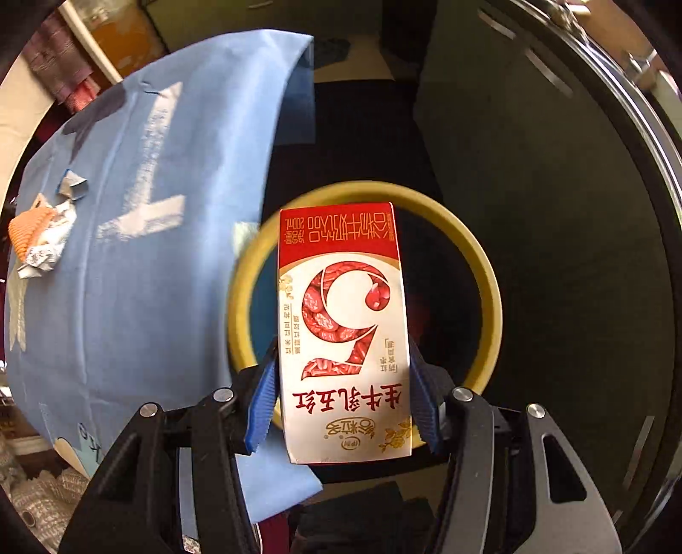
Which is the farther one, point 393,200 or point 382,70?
point 382,70

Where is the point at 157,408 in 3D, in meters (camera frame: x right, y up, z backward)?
(-0.059, -0.041, -0.063)

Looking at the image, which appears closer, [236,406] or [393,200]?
[236,406]

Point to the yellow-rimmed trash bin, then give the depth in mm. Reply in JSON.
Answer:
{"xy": [486, 272], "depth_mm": 206}

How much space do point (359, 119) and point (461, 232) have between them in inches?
40.08

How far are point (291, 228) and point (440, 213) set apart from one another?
162 millimetres

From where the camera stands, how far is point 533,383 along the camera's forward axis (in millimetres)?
427

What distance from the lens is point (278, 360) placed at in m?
0.102

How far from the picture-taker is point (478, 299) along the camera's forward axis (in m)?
0.213

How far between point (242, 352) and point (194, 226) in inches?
4.05

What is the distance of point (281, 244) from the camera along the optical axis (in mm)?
108

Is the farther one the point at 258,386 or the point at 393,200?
the point at 393,200

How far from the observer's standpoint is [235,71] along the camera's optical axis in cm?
20.4

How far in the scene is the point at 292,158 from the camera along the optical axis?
3.145 ft

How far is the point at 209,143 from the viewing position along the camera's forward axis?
187mm

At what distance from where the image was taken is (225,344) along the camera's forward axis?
193 mm

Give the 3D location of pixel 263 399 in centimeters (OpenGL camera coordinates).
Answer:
(-2.6, -4.1, -8.3)

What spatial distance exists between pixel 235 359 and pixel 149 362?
7.1cm
